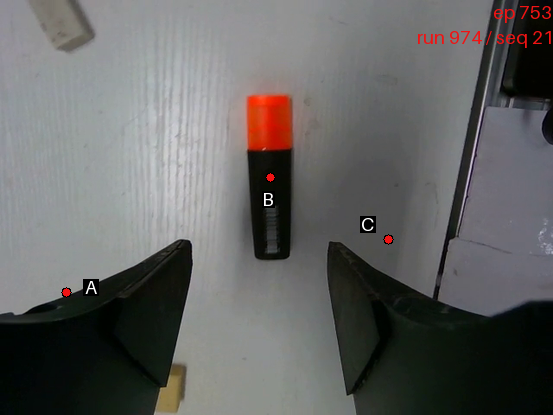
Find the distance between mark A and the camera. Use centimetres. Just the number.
23.8
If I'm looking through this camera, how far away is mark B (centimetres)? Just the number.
20.9
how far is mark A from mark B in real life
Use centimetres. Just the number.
16.6
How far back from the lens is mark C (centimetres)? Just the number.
23.6
